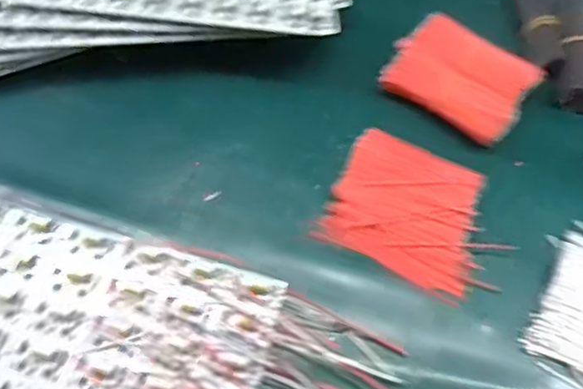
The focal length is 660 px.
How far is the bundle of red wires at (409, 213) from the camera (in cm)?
42.7
